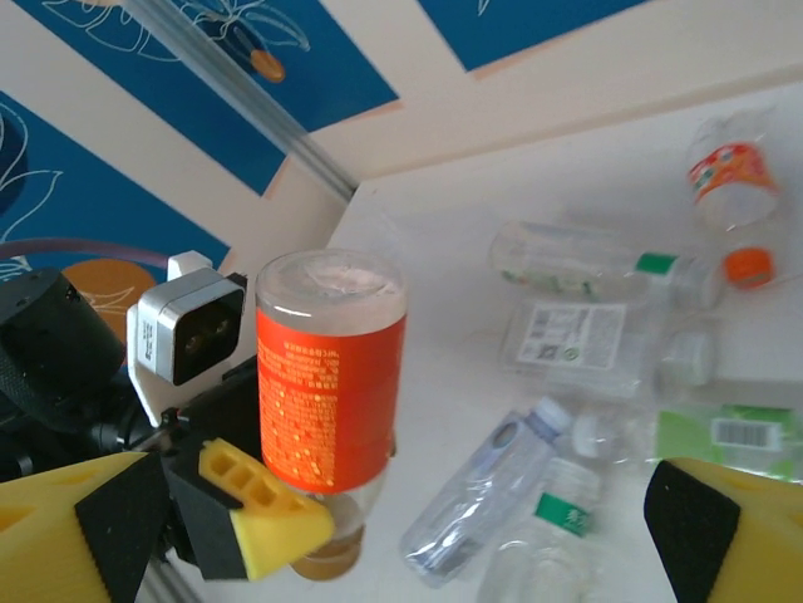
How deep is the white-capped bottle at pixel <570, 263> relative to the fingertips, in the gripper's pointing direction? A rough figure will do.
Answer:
14 in.
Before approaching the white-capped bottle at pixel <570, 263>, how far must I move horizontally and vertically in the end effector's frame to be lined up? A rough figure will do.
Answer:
It's 6 in to the right and 4 in down.
